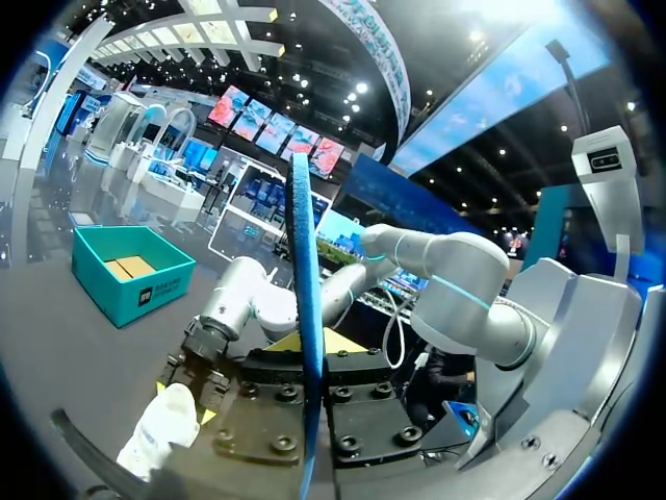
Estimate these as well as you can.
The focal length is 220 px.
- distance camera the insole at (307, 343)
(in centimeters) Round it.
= 8
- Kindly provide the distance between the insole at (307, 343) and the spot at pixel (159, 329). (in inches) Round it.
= 24
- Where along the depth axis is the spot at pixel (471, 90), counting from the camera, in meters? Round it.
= 2.41
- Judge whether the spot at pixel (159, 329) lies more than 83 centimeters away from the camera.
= no
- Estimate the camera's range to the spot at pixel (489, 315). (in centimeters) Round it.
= 27
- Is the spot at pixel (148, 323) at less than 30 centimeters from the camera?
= no
